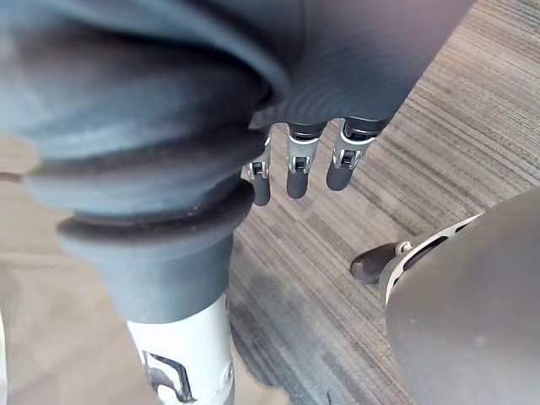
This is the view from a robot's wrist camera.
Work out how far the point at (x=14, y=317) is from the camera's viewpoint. 27.2 centimetres
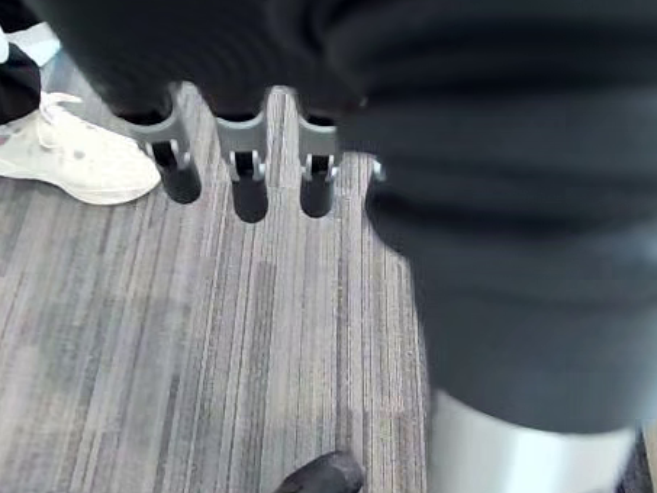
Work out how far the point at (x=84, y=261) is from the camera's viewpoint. 58.8 centimetres
